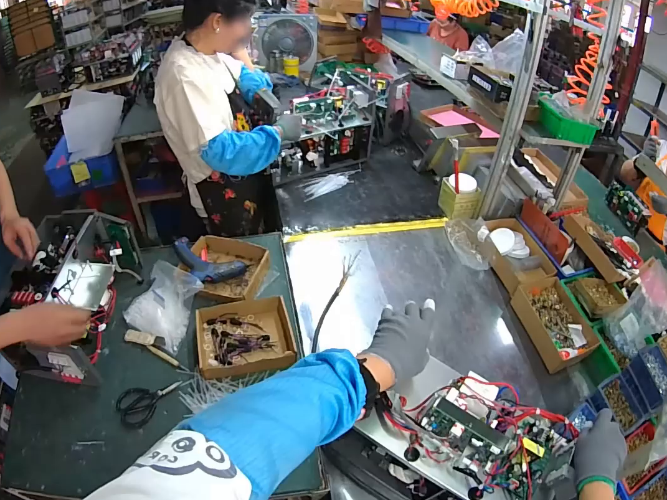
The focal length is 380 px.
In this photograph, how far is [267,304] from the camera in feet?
3.041

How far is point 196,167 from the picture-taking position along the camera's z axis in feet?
3.699

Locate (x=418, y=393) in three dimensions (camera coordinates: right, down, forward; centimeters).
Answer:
(14.9, 24.4, 61.4)

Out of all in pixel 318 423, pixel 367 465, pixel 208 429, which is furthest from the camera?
pixel 367 465

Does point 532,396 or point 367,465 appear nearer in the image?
point 367,465

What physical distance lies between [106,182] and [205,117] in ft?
3.748

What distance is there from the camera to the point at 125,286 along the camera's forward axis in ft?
2.959

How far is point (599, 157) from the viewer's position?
2.058 meters

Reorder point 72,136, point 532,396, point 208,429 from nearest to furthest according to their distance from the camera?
point 208,429
point 532,396
point 72,136

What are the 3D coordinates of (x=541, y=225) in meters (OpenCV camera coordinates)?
(0.658, -0.078, 1.079)

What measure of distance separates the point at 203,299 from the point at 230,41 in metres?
0.778

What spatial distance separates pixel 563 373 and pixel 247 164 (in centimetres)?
106.7

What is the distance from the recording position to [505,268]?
41.56 inches

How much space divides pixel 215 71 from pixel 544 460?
1228mm

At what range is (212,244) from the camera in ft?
3.495

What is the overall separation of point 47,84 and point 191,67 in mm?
2196

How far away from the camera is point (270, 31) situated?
6.661ft

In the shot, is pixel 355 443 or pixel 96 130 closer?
pixel 355 443

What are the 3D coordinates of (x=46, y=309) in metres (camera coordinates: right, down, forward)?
(-0.473, 0.099, 0.499)

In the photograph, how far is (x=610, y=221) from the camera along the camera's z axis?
1.337 meters

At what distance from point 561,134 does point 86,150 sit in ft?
7.665

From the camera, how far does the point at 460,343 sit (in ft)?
3.005
